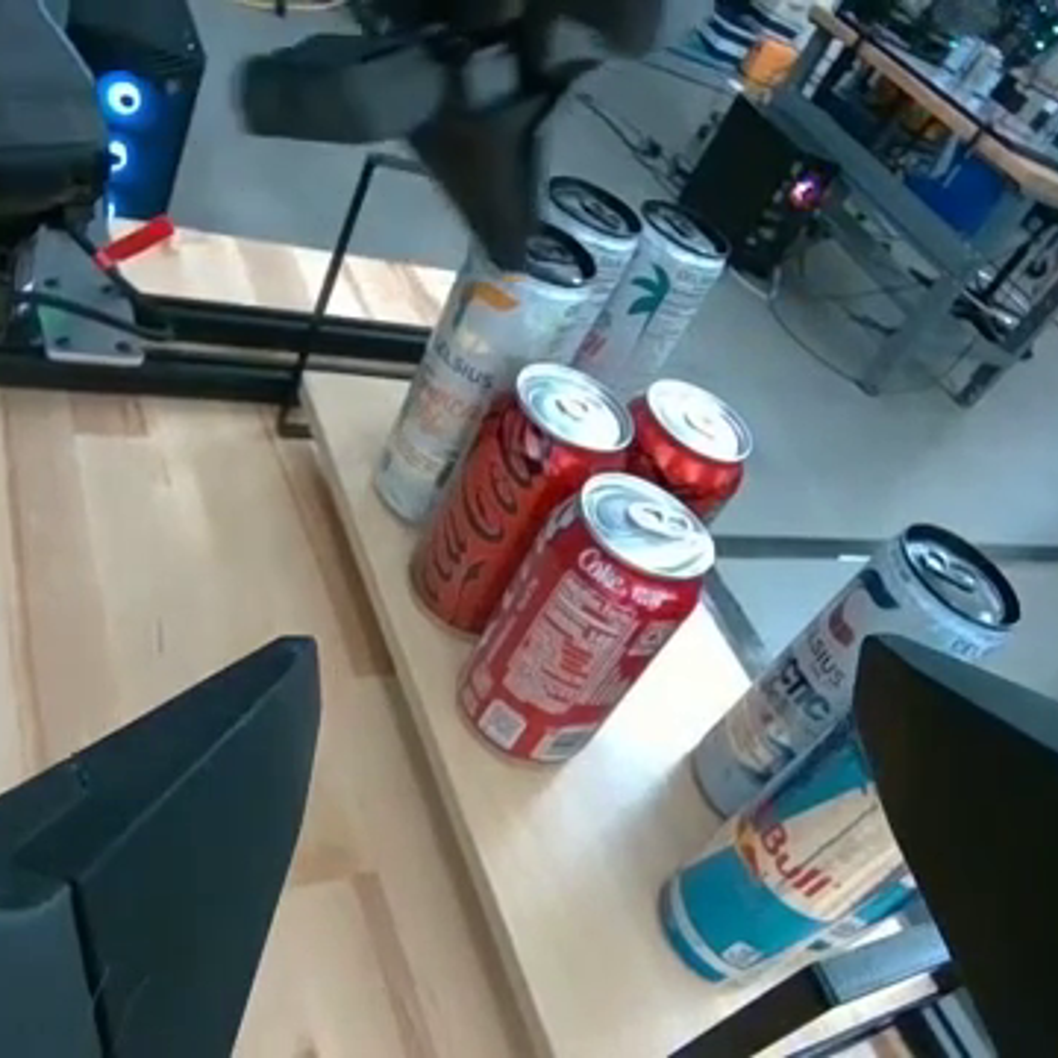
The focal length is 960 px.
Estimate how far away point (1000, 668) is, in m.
2.31
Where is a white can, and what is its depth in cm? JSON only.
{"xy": [589, 210], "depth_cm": 47.7}
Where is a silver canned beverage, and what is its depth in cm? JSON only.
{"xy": [509, 321], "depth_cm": 42.2}
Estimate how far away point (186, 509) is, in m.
0.50
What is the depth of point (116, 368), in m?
0.53
